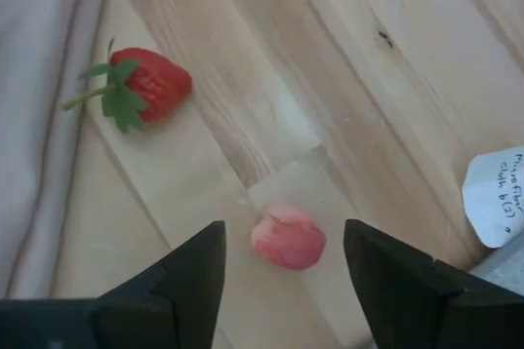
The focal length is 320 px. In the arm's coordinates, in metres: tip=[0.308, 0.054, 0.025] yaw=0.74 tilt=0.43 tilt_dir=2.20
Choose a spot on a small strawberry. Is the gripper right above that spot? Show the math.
Small strawberry: pixel (147, 89)
Spot straight below the gripper: (277, 223)
Error right in the image ≈ -0.053 m
Error up in the image ≈ 0.056 m
Image right, in the arm's axes = (cos(yaw), sin(yaw)) = (cos(0.74), sin(0.74)) = (0.738, 0.674)
Image up, in the arm's axes = (-sin(yaw), cos(yaw)) = (-0.674, 0.738)
Move = error right * image right + error up * image up = -0.053 * (0.738, 0.674) + 0.056 * (-0.674, 0.738) = (-0.077, 0.006) m
Target = tip + move = (0.308, 0.054) + (-0.077, 0.006) = (0.231, 0.060) m
Distance to move = sqrt((-0.077)^2 + 0.006^2) = 0.077 m
Lined up (within 0.02 m)? 0.077 >= 0.02, so no
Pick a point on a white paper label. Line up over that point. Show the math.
White paper label: pixel (496, 195)
Spot straight below the gripper: (277, 223)
Error right in the image ≈ 0.110 m
Error up in the image ≈ 0.012 m
Image right, in the arm's axes = (cos(yaw), sin(yaw)) = (cos(0.74), sin(0.74)) = (0.738, 0.674)
Image up, in the arm's axes = (-sin(yaw), cos(yaw)) = (-0.674, 0.738)
Move = error right * image right + error up * image up = 0.110 * (0.738, 0.674) + 0.012 * (-0.674, 0.738) = (0.073, 0.083) m
Target = tip + move = (0.308, 0.054) + (0.073, 0.083) = (0.381, 0.137) m
Distance to move = sqrt(0.073^2 + 0.083^2) = 0.111 m
Lined up to begin with (within 0.02 m)? 0.111 >= 0.02, so no
